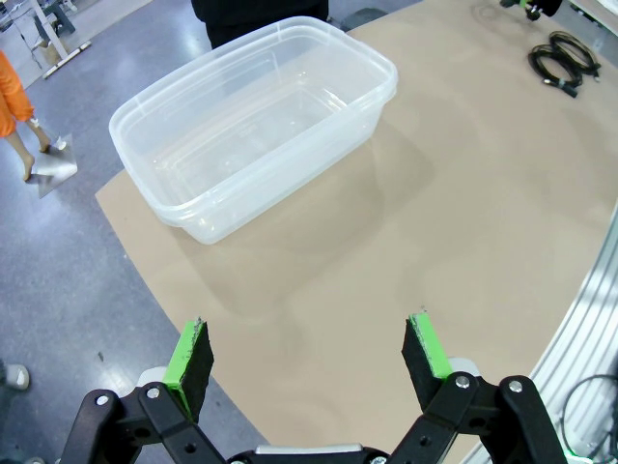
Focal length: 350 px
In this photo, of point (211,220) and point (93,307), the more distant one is point (93,307).
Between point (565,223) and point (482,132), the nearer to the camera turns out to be point (565,223).
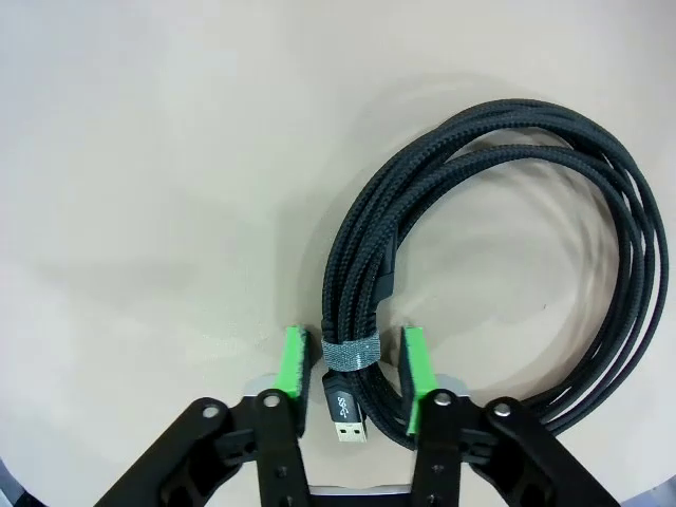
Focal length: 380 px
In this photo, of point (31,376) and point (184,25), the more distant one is point (31,376).
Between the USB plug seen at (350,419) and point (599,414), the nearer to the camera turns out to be the USB plug seen at (350,419).
